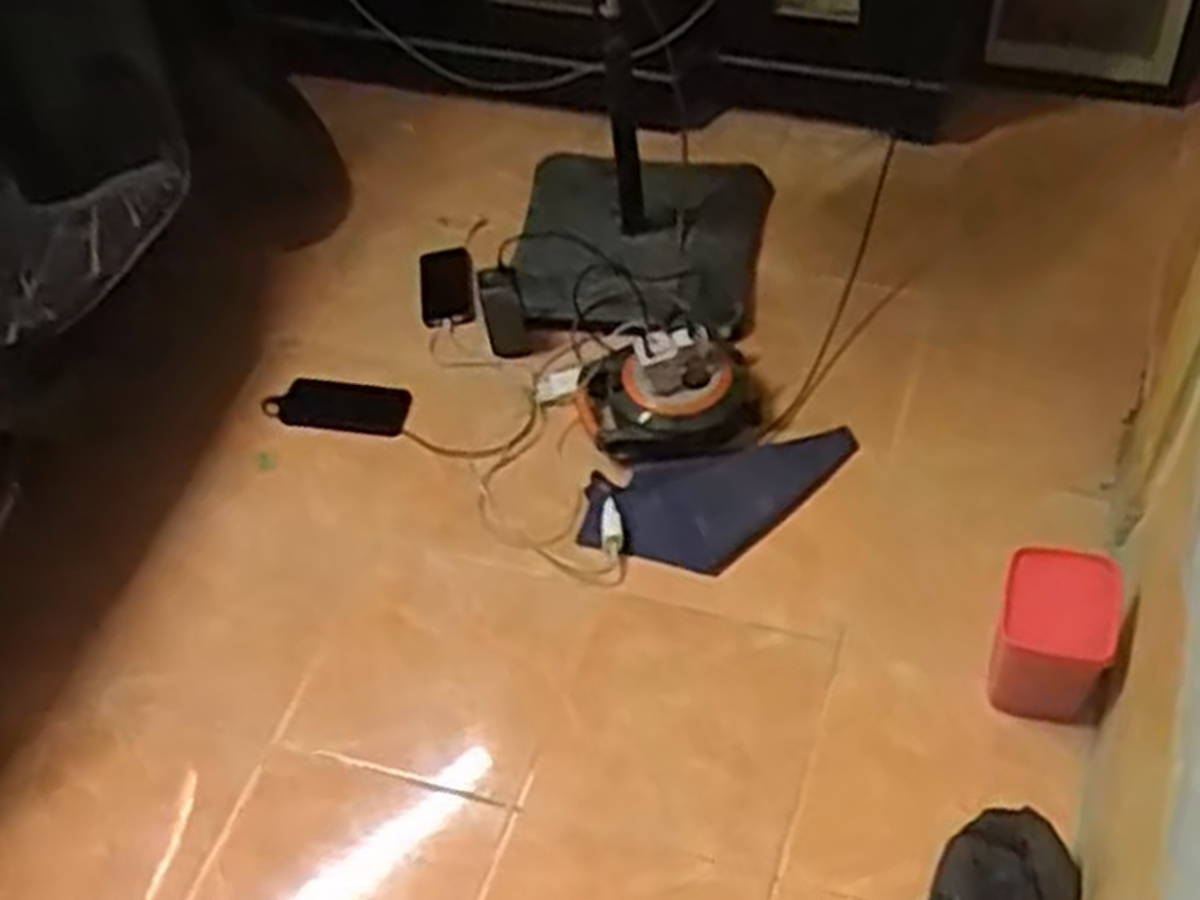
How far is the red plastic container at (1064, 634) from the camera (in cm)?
143.2
